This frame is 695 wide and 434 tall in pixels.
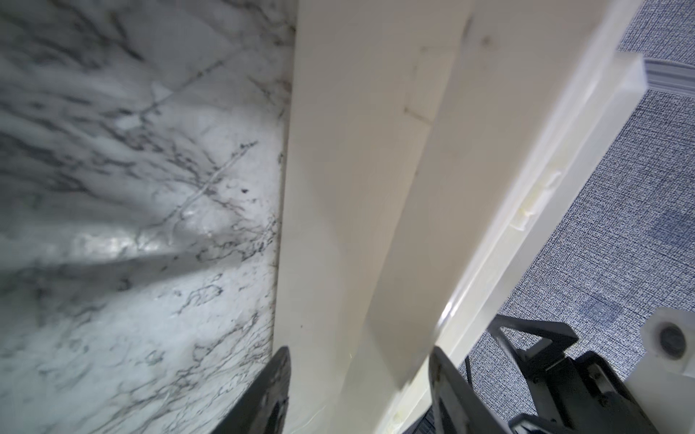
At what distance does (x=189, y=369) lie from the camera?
110mm

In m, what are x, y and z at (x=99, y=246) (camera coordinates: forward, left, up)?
(0.065, 0.069, -0.006)

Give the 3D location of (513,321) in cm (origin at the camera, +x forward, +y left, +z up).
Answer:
(23.2, -15.1, -8.9)

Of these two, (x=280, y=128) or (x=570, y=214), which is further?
(x=570, y=214)

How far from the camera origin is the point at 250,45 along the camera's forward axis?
0.223ft

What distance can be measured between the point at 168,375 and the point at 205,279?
4.7cm

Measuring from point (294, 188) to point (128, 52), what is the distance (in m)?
0.056

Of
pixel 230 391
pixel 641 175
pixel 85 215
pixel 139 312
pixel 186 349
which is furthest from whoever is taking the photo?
pixel 641 175

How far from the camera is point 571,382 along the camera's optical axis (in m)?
0.212

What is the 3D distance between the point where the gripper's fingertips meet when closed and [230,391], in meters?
0.097

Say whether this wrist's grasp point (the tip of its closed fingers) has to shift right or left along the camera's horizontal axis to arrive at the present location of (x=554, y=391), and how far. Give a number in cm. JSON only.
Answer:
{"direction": "right", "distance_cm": 17.9}

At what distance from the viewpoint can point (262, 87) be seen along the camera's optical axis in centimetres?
7.6

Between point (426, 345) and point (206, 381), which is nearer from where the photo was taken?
point (426, 345)

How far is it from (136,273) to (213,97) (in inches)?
2.19

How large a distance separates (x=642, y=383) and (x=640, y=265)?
23.60 inches

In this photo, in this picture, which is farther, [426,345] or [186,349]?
[186,349]

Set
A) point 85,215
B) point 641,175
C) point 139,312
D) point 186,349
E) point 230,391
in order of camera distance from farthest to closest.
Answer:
1. point 641,175
2. point 230,391
3. point 186,349
4. point 139,312
5. point 85,215

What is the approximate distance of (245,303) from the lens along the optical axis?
117 mm

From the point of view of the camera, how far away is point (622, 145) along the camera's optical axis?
0.577 m

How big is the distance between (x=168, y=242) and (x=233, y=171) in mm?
29

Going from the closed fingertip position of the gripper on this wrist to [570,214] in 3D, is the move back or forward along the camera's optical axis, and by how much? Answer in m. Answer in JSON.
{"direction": "forward", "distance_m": 0.547}

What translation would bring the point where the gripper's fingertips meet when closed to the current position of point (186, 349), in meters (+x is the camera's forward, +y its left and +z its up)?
(0.008, 0.072, -0.001)

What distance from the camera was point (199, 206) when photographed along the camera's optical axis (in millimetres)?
79

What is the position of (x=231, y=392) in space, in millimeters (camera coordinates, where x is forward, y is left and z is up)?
(144, 74, -95)

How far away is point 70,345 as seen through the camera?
0.071 m

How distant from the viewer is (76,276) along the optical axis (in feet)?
0.211

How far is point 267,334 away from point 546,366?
261 mm
